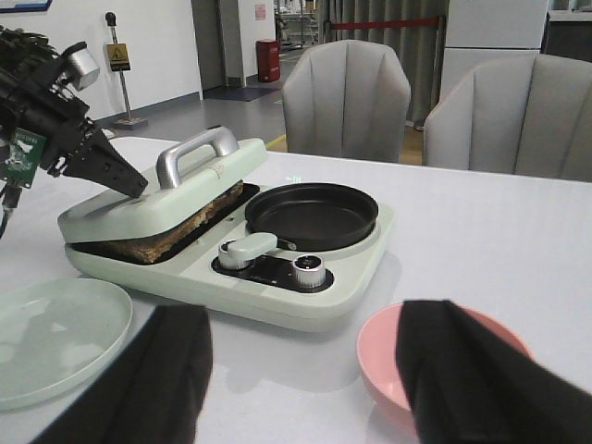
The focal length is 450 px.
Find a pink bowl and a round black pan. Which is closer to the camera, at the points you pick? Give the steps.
Pink bowl: pixel (376, 337), depth ~ 38.7 cm
Round black pan: pixel (315, 216), depth ~ 58.6 cm
Depths: 38.7 < 58.6
Closer: pink bowl
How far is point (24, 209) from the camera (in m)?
0.784
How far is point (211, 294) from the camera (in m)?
0.457
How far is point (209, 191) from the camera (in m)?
0.516
